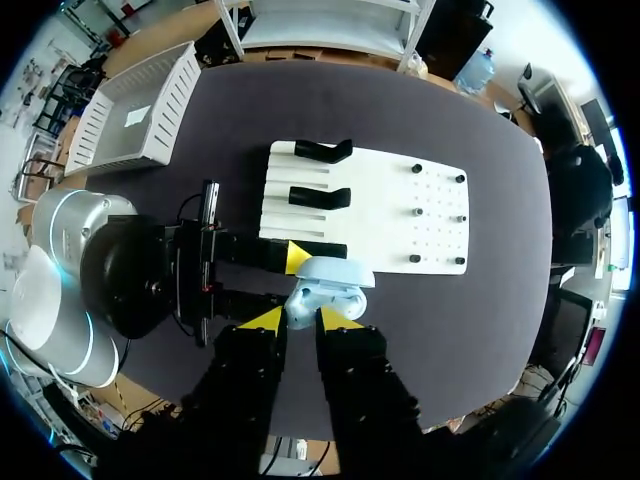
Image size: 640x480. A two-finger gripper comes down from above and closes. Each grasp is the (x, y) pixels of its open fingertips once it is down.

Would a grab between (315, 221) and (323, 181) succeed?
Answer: Yes

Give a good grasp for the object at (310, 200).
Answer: [[317, 219], [320, 183]]

